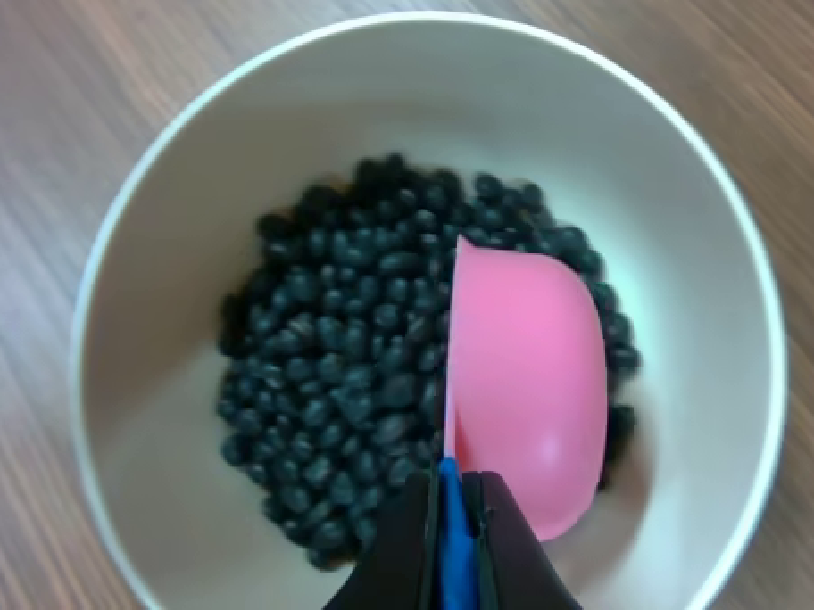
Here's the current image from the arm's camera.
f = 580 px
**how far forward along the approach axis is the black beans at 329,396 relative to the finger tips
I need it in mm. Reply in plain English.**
Along the tool axis, the black beans at 329,396 sits beyond the tool tip by 77 mm.

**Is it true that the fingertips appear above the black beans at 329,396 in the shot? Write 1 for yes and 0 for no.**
0.

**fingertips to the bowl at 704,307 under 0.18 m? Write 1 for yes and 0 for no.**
1

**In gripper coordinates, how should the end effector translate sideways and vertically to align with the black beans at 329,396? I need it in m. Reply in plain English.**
The alignment correction needed for the black beans at 329,396 in the end effector's frame is 0.040 m left and 0.034 m down.

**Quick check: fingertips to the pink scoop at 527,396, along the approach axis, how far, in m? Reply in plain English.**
The forward offset of the pink scoop at 527,396 from the gripper's fingertips along the approach axis is 0.030 m.

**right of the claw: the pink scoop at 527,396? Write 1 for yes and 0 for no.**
1

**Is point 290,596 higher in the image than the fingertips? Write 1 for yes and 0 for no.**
0.

